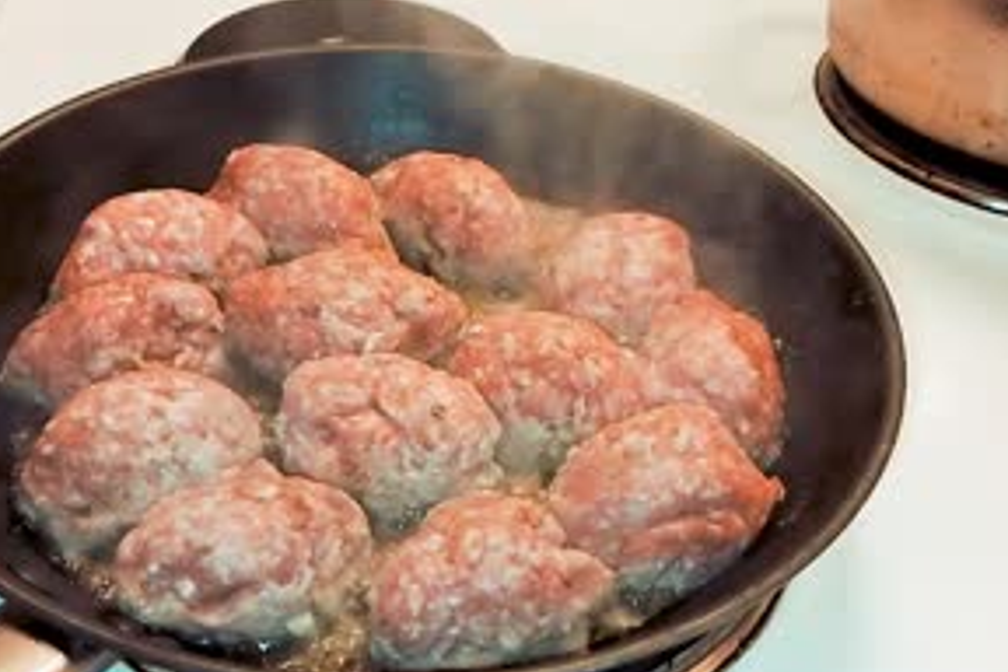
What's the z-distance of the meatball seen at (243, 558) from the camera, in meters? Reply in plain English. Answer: The depth of the meatball seen at (243, 558) is 0.549 meters.
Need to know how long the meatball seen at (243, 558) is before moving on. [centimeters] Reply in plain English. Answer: The estimated length of the meatball seen at (243, 558) is 6.6 centimeters.
